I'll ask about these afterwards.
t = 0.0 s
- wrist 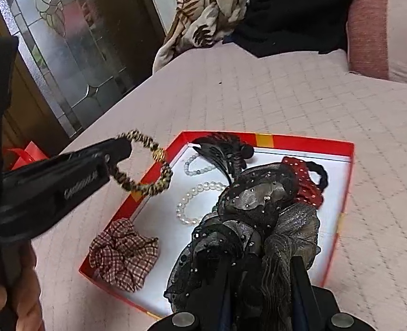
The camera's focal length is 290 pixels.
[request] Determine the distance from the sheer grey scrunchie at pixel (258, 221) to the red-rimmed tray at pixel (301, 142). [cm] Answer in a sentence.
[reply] It comes to 26 cm.
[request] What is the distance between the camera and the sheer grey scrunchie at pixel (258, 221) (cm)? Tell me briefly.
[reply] Looks like 13 cm.
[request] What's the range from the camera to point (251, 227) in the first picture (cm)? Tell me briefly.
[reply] Estimated at 13 cm.
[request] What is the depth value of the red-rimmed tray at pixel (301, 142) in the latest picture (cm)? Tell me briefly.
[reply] Close to 36 cm.
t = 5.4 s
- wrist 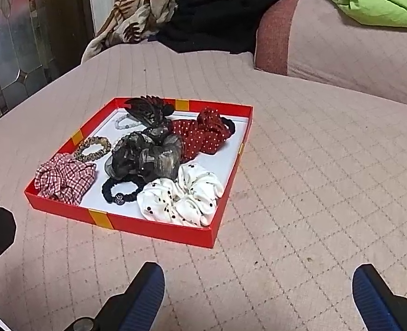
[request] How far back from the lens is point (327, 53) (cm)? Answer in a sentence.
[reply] It's about 61 cm away.
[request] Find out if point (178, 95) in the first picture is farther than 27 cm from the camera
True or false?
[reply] True
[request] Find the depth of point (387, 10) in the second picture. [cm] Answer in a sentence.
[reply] The camera is 49 cm from point (387, 10) in the second picture.
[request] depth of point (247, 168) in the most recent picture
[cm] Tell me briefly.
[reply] Around 38 cm.
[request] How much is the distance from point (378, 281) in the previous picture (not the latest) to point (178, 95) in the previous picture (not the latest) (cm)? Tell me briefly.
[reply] Just about 56 cm.
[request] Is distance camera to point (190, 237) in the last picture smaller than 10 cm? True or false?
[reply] False
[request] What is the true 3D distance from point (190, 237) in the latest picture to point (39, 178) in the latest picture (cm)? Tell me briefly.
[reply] Roughly 23 cm.
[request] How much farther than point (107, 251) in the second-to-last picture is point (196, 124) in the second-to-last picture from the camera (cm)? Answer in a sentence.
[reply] It's 22 cm farther away.
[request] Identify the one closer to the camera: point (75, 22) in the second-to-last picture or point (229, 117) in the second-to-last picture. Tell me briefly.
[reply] Going with point (229, 117) in the second-to-last picture.
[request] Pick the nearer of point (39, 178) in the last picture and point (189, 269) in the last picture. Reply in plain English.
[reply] Point (189, 269) in the last picture, by the look of it.
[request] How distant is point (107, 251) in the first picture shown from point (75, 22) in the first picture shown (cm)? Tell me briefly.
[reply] Just about 97 cm.
